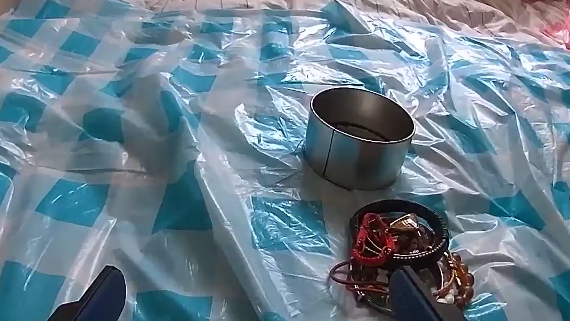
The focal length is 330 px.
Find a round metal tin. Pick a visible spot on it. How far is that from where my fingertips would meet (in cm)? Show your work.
Where the fingertips would meet: pixel (254, 264), depth ≈ 13.1 cm
Round metal tin: pixel (358, 143), depth ≈ 25.2 cm
Forward = object depth − fingertip depth = 25.2 − 13.1 = 12.1 cm
Right of the fingertips ≈ 8.2 cm
Down from the fingertips ≈ -6.3 cm
Total distance = √(forward² + right² + down²) = √(12.1² + 8.2² + (-6.3)²) = 15.9 cm
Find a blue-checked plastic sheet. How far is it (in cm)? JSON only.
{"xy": [162, 235], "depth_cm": 23.6}
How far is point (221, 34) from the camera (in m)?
0.541
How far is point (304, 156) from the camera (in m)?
0.308
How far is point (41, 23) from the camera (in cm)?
42.9
